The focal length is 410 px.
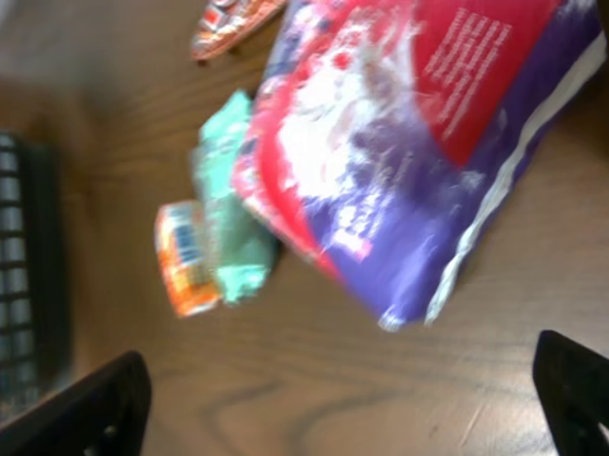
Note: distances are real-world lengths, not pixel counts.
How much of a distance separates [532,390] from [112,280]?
40.9 centimetres

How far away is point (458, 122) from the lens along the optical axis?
13.0 cm

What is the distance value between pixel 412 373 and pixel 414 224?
102mm

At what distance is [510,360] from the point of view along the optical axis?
176 millimetres

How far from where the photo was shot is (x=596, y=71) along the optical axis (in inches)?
5.94

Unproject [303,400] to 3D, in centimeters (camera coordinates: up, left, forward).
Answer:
(-11.0, 0.0, 26.3)

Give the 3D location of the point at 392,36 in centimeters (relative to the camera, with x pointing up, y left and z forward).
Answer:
(6.7, -3.1, 14.0)

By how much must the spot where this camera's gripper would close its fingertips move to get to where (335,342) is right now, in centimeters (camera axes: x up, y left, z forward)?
(-3.4, -1.3, 14.9)

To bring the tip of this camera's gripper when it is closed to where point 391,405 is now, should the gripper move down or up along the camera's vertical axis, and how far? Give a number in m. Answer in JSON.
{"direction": "down", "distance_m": 0.062}

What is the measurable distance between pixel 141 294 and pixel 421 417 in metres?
0.295

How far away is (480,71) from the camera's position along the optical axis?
125mm

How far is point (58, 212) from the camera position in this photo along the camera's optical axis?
537 mm

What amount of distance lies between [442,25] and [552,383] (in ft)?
0.362

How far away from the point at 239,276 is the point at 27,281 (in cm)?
38.2

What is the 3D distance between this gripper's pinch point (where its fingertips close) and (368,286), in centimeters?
6.8

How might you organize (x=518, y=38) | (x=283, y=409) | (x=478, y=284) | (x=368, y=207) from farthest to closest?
(x=283, y=409) > (x=478, y=284) > (x=368, y=207) > (x=518, y=38)

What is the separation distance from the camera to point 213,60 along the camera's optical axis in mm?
315

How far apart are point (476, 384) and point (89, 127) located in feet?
1.542

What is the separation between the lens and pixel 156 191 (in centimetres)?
37.8

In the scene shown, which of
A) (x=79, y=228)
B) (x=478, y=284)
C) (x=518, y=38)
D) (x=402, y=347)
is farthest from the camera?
(x=79, y=228)

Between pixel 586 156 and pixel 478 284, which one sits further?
pixel 478 284

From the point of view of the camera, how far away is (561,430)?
8.4 cm

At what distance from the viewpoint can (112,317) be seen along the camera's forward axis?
0.451 m

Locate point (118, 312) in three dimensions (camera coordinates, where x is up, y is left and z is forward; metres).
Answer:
(-0.088, 0.193, 0.441)

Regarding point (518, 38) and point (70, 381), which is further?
point (70, 381)

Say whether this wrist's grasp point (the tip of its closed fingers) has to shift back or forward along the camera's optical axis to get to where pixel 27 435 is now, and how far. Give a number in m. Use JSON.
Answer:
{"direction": "back", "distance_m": 0.030}

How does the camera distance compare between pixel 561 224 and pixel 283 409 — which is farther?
pixel 283 409
